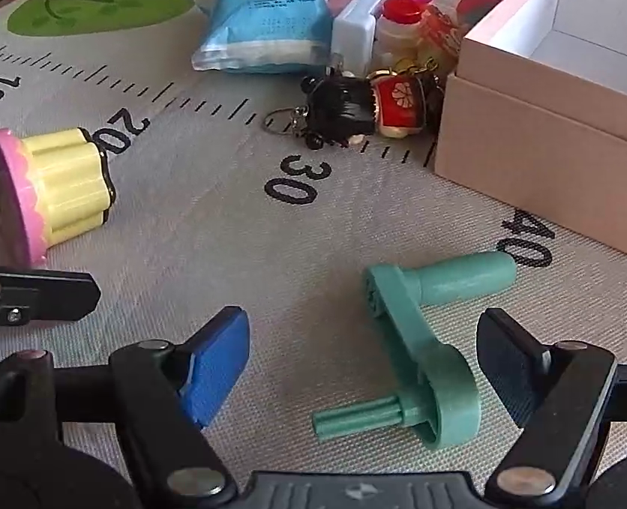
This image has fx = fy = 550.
What is the distance between the camera and the teal crank handle at column 421, row 354, in meters? Roughly is fine. Digits only.
Answer: 0.16
Looking at this photo, what's the depth of pixel column 289, row 405, in meters? Roughly is fine. Digits only.
Answer: 0.17
Pixel column 563, row 106 from the teal crank handle at column 421, row 354, distance, in meters? Roughly is fine. Digits only.
Answer: 0.11
What's the distance between pixel column 108, row 2 and pixel column 289, row 405, in meters? Roughly is fine. Digits only.
Answer: 0.36
How far off is pixel column 519, row 59 from whoever took this picture, in meters? Roughly is fine. Digits only.
Answer: 0.19
I want to know how far pixel column 466, row 169 is from the camera. I need it in meters. Roughly is fine. Digits only.
Answer: 0.23
